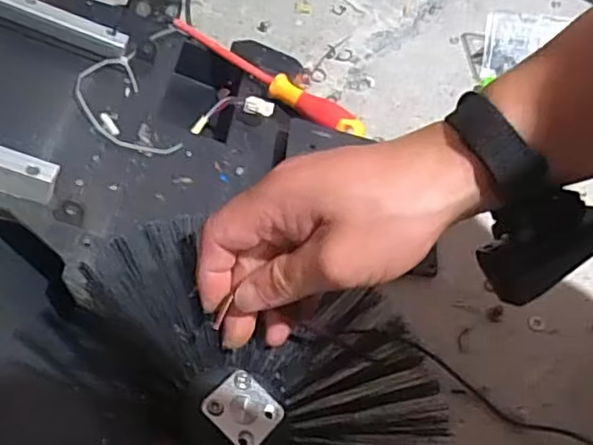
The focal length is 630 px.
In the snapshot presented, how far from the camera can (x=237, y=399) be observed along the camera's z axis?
34.0 centimetres

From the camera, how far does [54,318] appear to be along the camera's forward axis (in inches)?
18.03

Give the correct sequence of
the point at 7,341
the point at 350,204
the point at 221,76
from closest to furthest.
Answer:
the point at 350,204, the point at 7,341, the point at 221,76

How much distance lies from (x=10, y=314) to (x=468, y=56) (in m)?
0.681

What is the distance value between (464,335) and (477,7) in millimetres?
518

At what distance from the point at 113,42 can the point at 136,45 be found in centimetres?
3.1

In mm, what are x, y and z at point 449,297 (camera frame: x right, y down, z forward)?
(165, 79, 677)

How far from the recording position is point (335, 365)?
0.377 meters

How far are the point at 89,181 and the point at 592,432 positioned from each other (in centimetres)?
52.0

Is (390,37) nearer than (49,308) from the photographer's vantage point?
No

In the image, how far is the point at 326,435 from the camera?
0.354 m

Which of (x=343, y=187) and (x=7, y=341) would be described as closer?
(x=343, y=187)

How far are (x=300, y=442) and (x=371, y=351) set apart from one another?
2.76 inches

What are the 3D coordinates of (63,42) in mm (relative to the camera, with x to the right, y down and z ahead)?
(-218, -169, 587)

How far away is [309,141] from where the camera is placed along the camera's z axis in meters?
0.596

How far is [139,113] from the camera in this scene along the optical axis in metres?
0.574

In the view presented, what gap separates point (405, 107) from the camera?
0.814 metres

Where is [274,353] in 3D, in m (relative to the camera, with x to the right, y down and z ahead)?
(-0.013, 0.077, 0.377)

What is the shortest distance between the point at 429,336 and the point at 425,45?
432mm

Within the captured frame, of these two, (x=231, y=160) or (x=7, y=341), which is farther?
(x=231, y=160)

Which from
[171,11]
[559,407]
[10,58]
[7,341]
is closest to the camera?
[7,341]

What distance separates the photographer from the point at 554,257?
30.7cm

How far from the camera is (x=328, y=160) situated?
0.314 m
